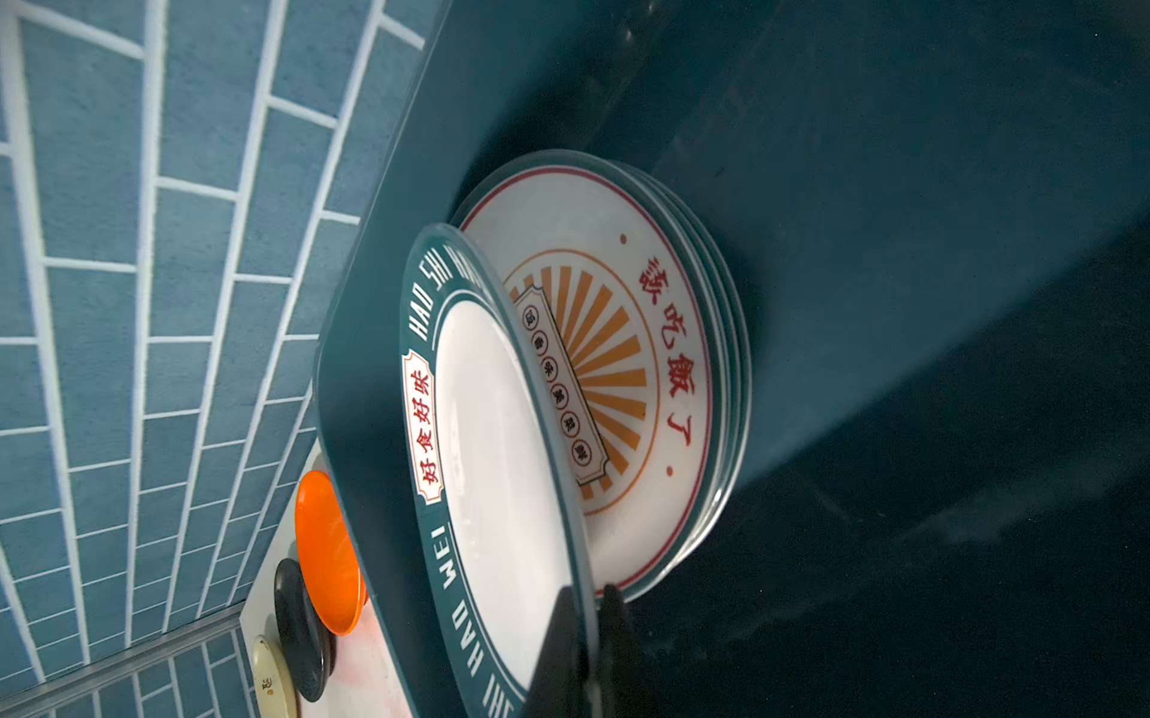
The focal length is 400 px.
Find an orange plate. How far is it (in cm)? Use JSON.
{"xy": [329, 564], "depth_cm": 42.1}
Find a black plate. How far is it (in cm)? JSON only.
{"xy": [305, 639], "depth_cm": 48.2}
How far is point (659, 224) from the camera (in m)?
0.133
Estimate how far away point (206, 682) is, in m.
0.700
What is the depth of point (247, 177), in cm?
24.9
